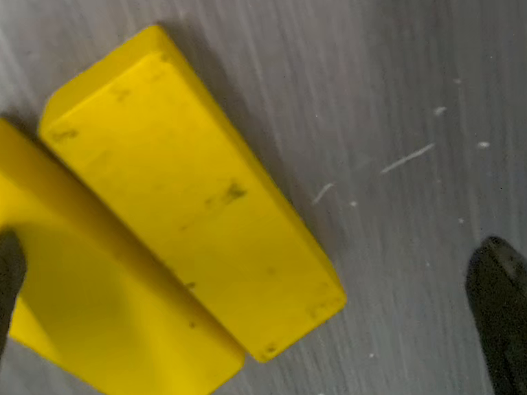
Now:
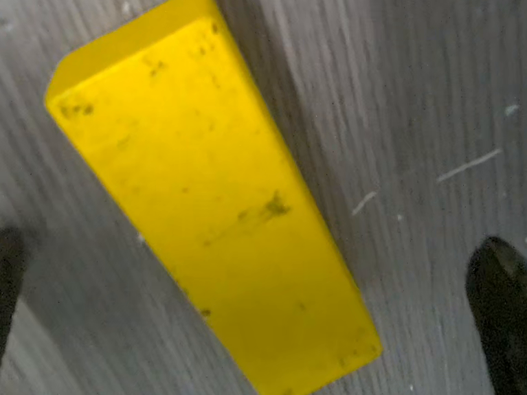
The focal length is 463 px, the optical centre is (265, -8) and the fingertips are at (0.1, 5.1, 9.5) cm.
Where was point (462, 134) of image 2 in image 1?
[401, 133]
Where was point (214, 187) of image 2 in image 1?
[182, 182]
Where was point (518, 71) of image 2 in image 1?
[442, 79]
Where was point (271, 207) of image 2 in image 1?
[231, 192]
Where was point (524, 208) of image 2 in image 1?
[456, 192]
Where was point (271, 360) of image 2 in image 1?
[251, 319]
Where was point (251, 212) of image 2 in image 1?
[215, 198]
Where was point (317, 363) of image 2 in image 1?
[291, 317]
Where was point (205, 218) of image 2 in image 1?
[178, 207]
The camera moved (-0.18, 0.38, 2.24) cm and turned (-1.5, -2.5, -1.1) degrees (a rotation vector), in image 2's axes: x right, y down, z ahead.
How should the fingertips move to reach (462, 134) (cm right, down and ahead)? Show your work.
In image 1: (401, 133)
Lens distortion: small
With the camera's turn undone = (401, 133) rotated by (1.5, 2.5, 1.1) degrees = (419, 124)
Shift in x = 419 − 462 = -43 px
Pixels from centre = 419 − 265 = 154 px
Depth = (focal length × move right − pixels from centre × move ahead) / shift = (463 × (-0.18) − 154 × 2.24) / (-43) = (-83.34 − 344.96) / (-43) = -428.3 / (-43) = 10.0 cm
Right of the camera ≈ 4.3 cm
Down from the camera ≈ 2.9 cm
Offset = (right, down, depth) − fingertips = (4.3, 2.9, 10.0) − (0.1, 5.1, 9.5) = (4.2, -2.2, 0.5) cm
Is that point where the fingertips would close? maybe
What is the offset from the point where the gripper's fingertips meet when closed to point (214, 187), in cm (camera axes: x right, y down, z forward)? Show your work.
In image 1: (182, 182)
Lens distortion: small, but non-square pixels can throw off triangulation
Depth ≈ 7.5 cm
Right of the camera ≈ -0.8 cm
Down from the camera ≈ 3.0 cm
Offset = (right, down, depth) − fingertips = (-0.8, 3.0, 7.5) − (0.1, 5.1, 9.5) = (-0.9, -2.1, -2.0) cm
Is that point where the fingertips would close? no
